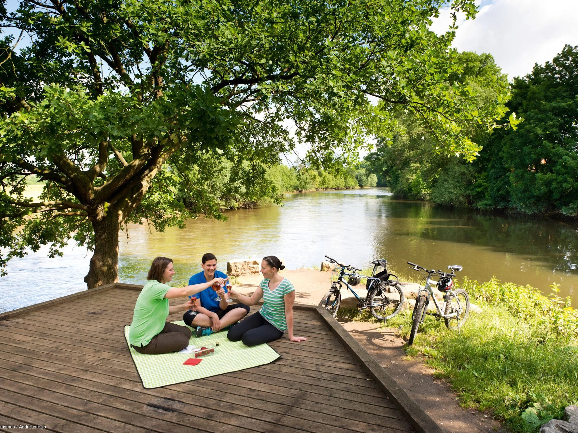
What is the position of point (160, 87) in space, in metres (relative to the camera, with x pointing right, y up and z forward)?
(-2.55, 2.56, 7.76)

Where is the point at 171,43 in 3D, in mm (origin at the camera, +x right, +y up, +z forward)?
(-2088, 3081, 6996)

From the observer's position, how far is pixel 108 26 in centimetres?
761

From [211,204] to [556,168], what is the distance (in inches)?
981

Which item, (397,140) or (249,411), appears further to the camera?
(397,140)

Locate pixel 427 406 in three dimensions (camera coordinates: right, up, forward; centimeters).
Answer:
(175, -242, 495)

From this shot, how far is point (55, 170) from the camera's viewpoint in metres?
9.05

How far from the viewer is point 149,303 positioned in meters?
4.09

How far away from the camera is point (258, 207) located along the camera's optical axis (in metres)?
44.9

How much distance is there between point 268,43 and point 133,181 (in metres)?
4.45

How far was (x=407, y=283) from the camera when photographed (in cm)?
1064

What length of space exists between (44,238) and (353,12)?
29.6ft

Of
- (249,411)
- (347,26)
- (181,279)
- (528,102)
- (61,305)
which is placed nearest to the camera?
(249,411)

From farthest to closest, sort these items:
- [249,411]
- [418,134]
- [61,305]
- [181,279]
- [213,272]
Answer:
1. [418,134]
2. [181,279]
3. [61,305]
4. [213,272]
5. [249,411]

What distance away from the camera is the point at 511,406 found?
184 inches

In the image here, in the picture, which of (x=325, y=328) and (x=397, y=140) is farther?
(x=397, y=140)

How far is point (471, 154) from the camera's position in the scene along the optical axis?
27.2ft

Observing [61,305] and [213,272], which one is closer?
[213,272]

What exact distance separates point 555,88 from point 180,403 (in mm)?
33354

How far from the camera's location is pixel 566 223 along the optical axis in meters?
28.1

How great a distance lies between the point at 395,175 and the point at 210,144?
60.3m

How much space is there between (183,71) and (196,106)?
109 inches

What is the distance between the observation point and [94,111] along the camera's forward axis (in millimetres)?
5674
